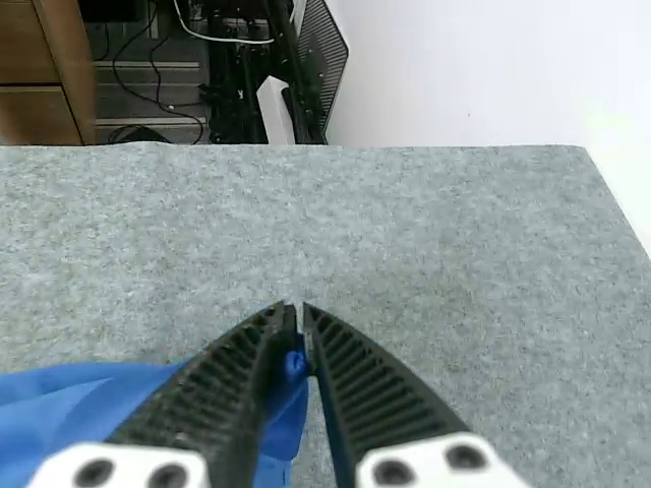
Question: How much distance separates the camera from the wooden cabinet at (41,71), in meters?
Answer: About 0.821 meters.

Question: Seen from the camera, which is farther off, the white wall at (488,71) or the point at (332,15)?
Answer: The point at (332,15).

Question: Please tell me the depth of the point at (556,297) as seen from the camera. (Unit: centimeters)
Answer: About 35.0 centimeters.

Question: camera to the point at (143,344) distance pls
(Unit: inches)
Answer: About 11.1 inches.

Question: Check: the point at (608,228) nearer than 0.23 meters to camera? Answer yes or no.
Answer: No.

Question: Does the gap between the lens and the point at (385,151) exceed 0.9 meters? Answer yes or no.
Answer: No.

